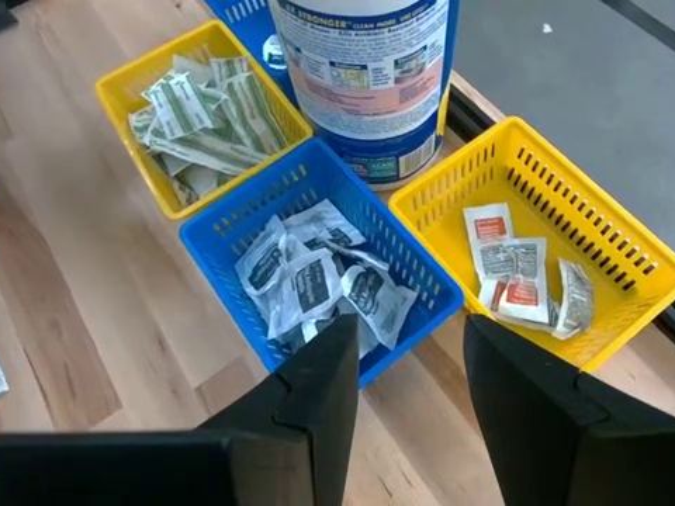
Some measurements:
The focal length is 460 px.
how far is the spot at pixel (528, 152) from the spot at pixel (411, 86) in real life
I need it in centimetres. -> 10.5 centimetres
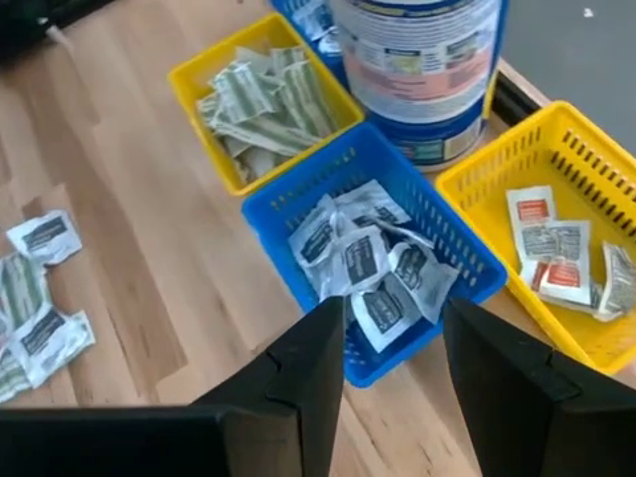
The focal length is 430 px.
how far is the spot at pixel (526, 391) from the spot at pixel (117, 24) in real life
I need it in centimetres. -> 59.7 centimetres
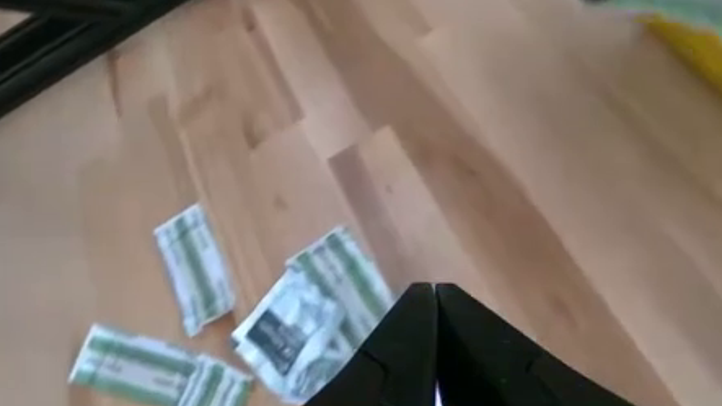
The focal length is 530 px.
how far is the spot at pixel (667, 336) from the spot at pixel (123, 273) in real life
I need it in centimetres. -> 31.5 centimetres
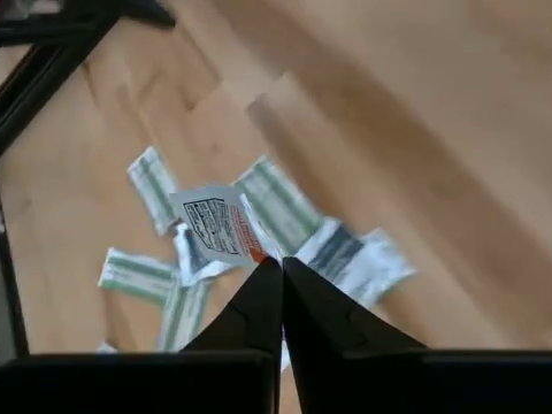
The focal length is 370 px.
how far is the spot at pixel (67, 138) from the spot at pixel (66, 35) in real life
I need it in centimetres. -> 11.4 centimetres
